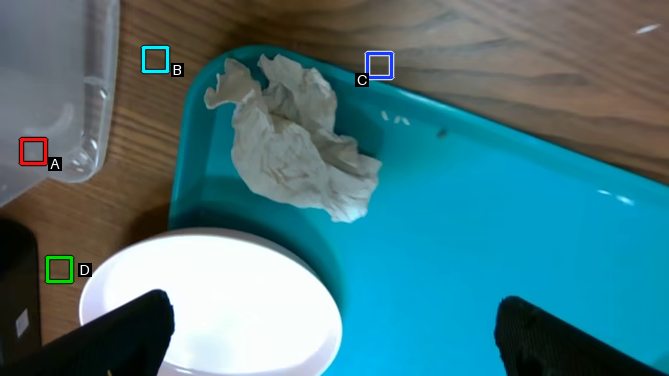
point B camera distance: 196 mm.
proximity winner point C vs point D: Point C.
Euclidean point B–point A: 115 mm.
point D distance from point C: 299 mm.
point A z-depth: 226 mm.
